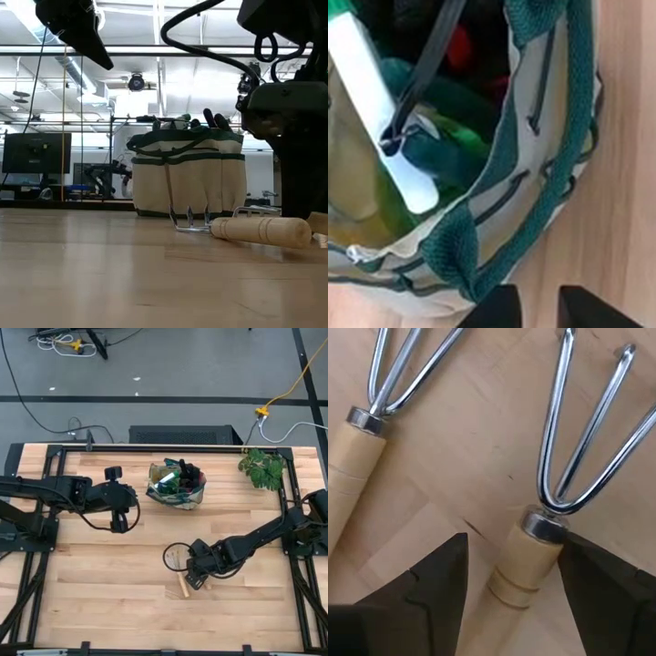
Going straight from the spot at pixel (343, 316) to the green spray bottle seen at (374, 87) covers 22.3 centimeters.
The distance of the spot at pixel (456, 168) from the spot at pixel (439, 175) is about 0.8 centimeters.
The estimated depth of the spot at pixel (456, 168) from the camera is 22.9 centimeters.
Seen from the camera, the green spray bottle seen at (374, 87) lies at a depth of 22.1 centimeters.
The Euclidean distance from the spot at pixel (386, 219) to the spot at pixel (398, 8) measures 9.1 centimeters.
Relative to the camera, the spot at pixel (343, 316) sits at a depth of 39.3 centimeters.
